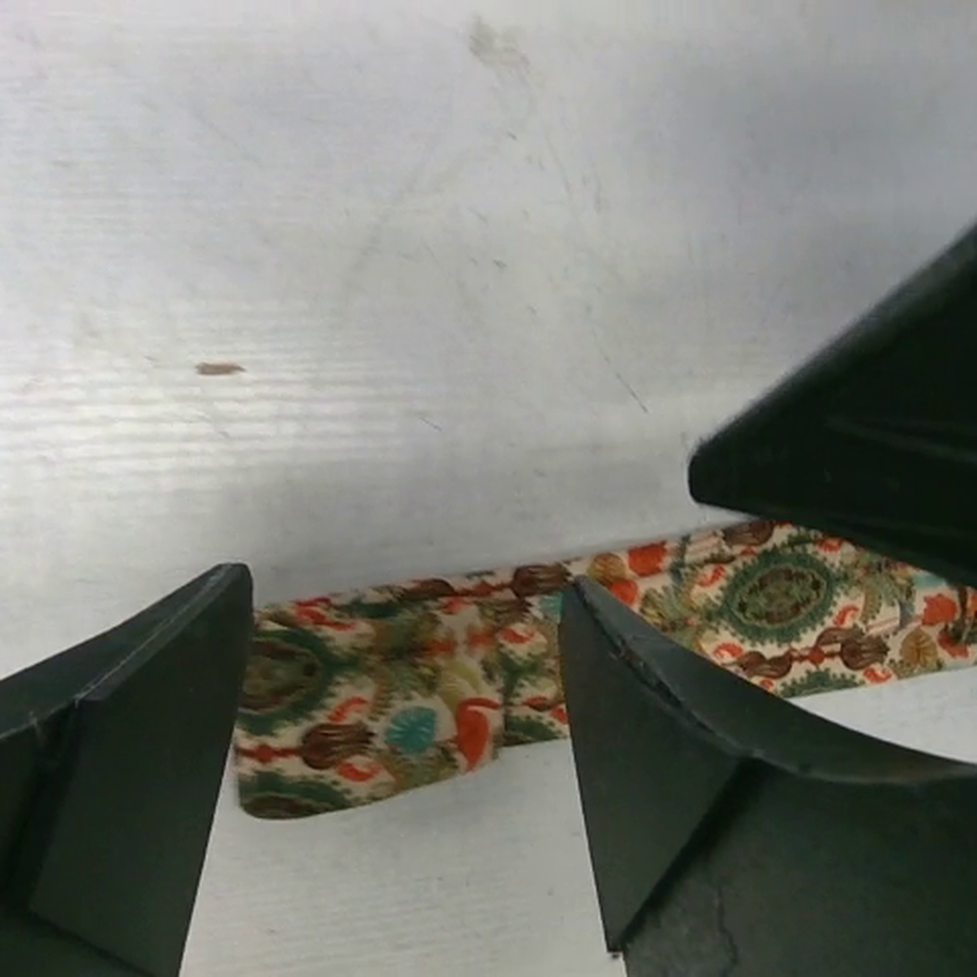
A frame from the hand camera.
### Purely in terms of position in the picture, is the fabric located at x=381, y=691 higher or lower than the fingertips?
Lower.

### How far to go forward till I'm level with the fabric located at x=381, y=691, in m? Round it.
About 0.01 m.

